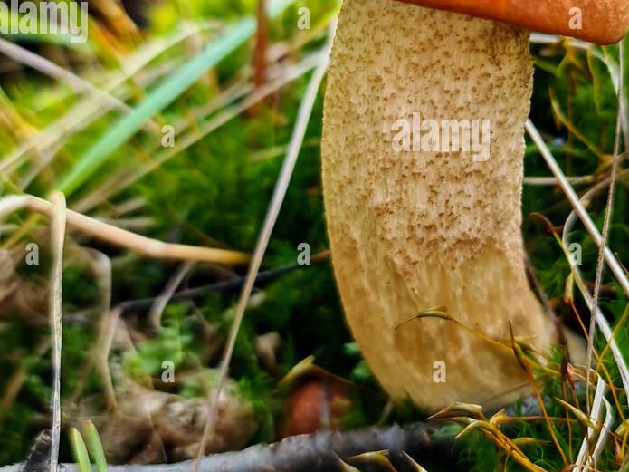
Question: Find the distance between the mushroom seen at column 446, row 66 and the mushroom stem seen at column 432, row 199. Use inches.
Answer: roughly 1.0 in

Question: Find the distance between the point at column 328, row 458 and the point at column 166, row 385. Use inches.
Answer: roughly 1.9 in

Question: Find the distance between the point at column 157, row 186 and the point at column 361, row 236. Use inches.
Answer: roughly 3.7 in

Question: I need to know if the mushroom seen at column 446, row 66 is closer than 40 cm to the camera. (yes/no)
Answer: yes

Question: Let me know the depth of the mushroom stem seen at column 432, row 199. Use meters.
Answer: Looks like 0.214 m.

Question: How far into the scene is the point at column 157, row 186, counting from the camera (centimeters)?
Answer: Roughly 29.3 cm.

